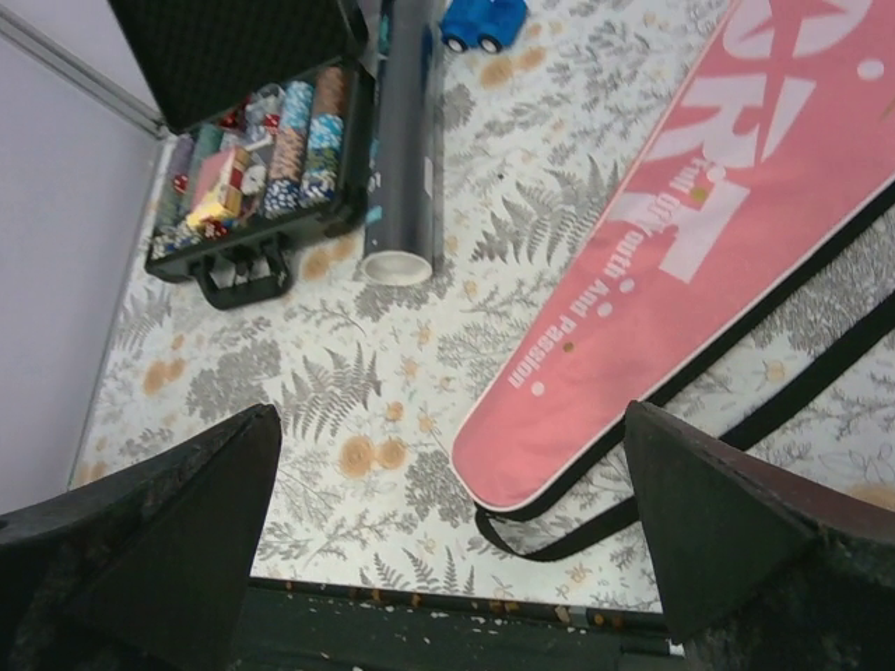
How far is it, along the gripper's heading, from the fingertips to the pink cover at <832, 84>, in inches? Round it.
13 inches
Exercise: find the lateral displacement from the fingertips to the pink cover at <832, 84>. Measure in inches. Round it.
right: 11 inches
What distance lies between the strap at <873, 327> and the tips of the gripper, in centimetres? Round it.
37 centimetres
